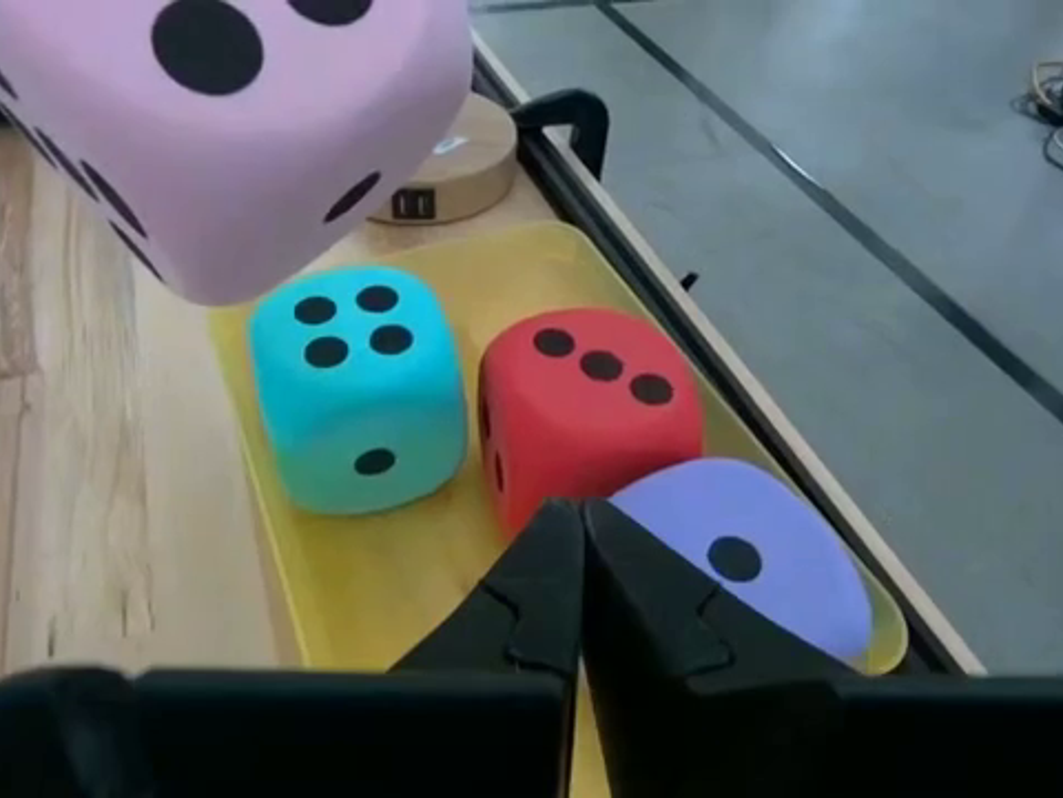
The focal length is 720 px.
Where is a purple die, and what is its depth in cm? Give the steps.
Location: (716, 508)
Endpoints: (667, 471), (869, 622)
Span in the image = √((869 - 667)² + (622 - 471)²) = 252 px
Actual span ≈ 7.7 cm
Distance = focal length · actual span / span in the image = 720 · 7.7 / 252 = 22.0 cm
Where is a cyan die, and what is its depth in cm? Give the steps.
Location: (353, 333)
Endpoints: (336, 269), (384, 508)
Span in the image = √((384 - 336)² + (508 - 269)²) = 244 px
Actual span ≈ 10.5 cm
Distance = focal length · actual span / span in the image = 720 · 10.5 / 244 = 31.0 cm
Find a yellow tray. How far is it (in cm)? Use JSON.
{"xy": [386, 568], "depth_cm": 31.0}
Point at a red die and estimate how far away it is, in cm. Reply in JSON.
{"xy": [587, 397], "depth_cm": 27.4}
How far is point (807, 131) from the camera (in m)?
2.385
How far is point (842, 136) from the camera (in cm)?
237.9
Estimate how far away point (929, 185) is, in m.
2.213
